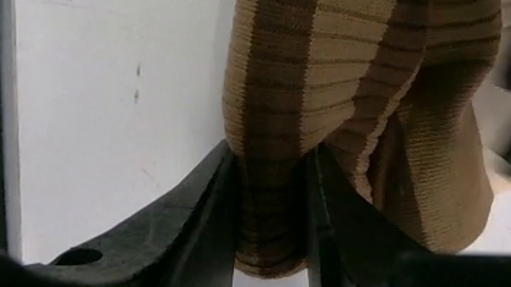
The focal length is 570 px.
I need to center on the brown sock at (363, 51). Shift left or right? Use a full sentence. With respect to the fingers, the brown sock at (363, 51) is located on the right.
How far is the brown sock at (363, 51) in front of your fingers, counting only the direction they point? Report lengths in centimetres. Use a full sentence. To be level with the brown sock at (363, 51), the gripper must still advance 0.7 centimetres.
